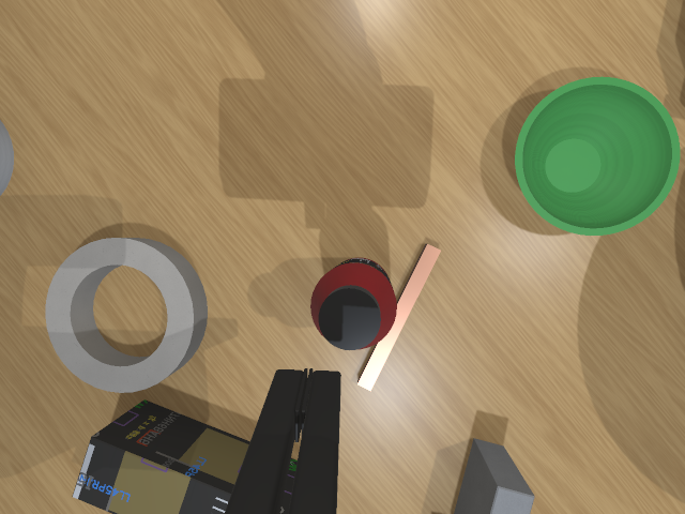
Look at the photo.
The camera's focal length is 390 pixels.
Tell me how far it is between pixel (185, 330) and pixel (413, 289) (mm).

169 mm

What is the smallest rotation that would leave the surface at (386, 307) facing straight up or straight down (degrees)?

63 degrees

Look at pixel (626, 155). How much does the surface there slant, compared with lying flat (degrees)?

43 degrees

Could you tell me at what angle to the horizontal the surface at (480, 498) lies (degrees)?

90 degrees

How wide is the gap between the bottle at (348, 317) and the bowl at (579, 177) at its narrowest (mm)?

103 mm

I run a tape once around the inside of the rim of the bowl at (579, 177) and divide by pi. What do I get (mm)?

91 mm

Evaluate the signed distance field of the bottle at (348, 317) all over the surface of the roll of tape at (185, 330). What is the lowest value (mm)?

96 mm

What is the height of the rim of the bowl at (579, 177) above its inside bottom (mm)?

30 mm

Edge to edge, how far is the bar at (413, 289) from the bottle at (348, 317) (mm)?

5 mm

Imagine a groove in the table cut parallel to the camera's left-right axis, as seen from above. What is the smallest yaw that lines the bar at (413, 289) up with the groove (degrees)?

64 degrees

